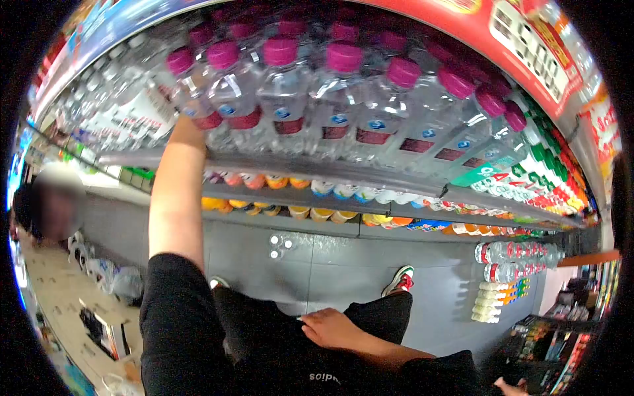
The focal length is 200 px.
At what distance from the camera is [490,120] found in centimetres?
15.5

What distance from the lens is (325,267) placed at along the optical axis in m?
1.08

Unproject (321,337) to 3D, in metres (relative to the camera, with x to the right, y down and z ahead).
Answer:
(0.006, 0.268, 0.345)

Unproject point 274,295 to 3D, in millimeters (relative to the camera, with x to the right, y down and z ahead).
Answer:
(-238, 498, 1017)

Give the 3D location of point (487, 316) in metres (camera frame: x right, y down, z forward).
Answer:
(1.199, 0.796, 0.888)

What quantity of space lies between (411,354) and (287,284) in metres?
0.84

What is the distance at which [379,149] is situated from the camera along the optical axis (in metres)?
0.28

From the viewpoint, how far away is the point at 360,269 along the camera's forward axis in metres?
1.10

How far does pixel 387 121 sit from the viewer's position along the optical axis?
7.86 inches

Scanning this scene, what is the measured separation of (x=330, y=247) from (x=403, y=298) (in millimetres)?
535

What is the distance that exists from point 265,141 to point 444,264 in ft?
4.58

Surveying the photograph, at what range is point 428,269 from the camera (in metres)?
1.17

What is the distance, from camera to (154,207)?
203mm

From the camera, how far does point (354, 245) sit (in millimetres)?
1120

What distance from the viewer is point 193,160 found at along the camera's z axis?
0.832 feet
